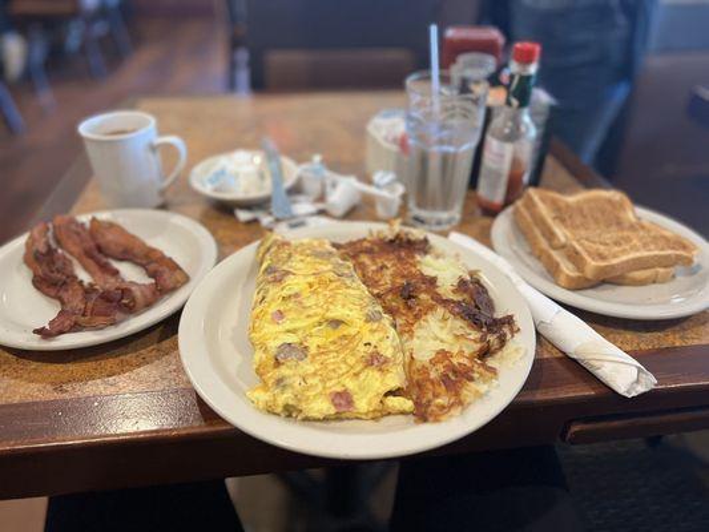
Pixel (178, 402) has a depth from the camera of 546 mm.
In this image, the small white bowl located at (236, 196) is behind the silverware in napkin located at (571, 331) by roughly 175 mm.
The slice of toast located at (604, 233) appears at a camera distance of 698 mm.
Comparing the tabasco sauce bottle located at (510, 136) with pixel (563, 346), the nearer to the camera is pixel (563, 346).
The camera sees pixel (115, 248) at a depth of 674 mm.
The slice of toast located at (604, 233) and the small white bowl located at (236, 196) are 358 mm apart.
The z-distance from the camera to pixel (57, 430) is 525 mm.
